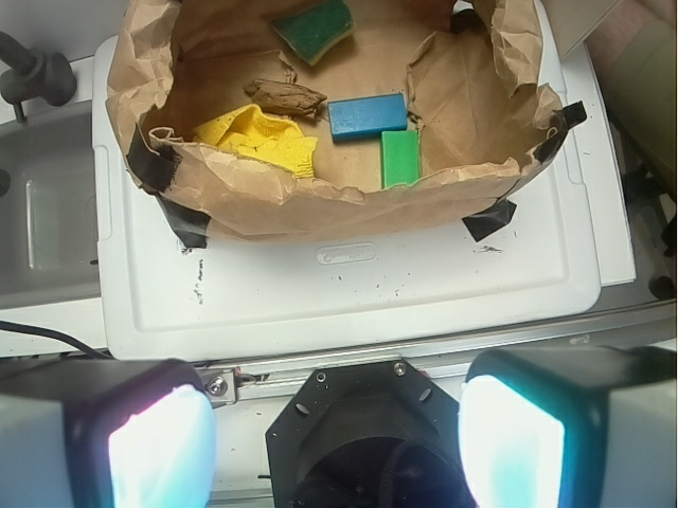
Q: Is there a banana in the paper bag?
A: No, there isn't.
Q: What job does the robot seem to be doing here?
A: Picking items from a paper bag, or placing them in it.
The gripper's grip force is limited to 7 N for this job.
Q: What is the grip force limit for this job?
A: 7 N.
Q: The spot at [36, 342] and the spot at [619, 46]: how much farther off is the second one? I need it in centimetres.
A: roughly 7.8 cm
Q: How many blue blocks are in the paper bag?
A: There is one blue block.
